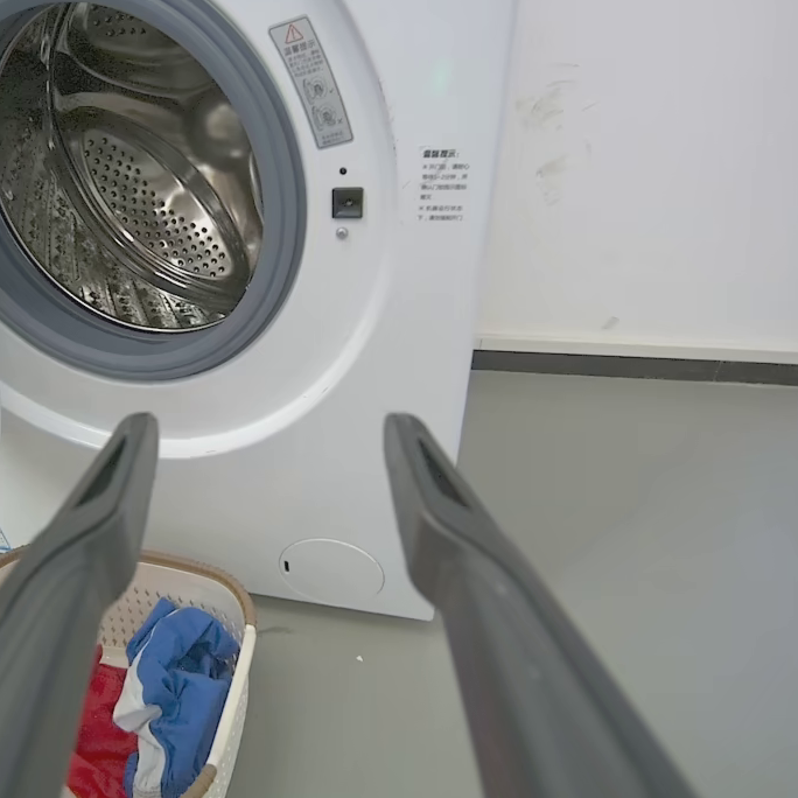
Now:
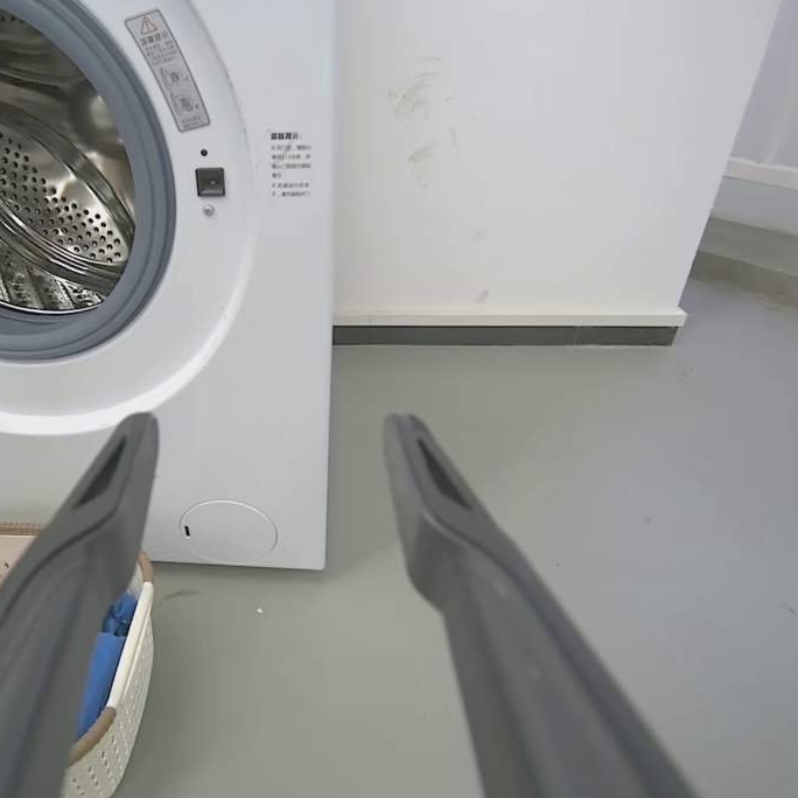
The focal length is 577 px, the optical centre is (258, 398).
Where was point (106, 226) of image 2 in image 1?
[212, 240]
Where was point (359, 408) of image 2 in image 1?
[467, 439]
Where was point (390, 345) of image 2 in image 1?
[500, 371]
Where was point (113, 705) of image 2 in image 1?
[214, 762]
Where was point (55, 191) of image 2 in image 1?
[163, 204]
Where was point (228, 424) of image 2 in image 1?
[341, 459]
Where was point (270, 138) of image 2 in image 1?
[422, 156]
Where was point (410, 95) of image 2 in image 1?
[542, 104]
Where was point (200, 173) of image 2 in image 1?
[336, 192]
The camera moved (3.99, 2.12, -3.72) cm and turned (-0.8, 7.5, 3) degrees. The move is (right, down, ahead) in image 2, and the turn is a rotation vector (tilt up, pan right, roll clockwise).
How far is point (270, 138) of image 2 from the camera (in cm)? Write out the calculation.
Match in image 1: (422, 156)
Lens distortion: small
With the camera's turn undone = (422, 156) rotated by (0.8, -7.5, -3) degrees = (331, 147)
Shift in x = 331 - 270 = 61 px
Pixels from centre = 331 - 258 = 73 px
Depth = (focal length * move right - pixels from centre * move ahead) / shift = (577 * 3.99 - 73 * (-3.72)) / 61 = (2302.23 - (-271.56)) / 61 = 2573.79 / 61 = 42.2 cm
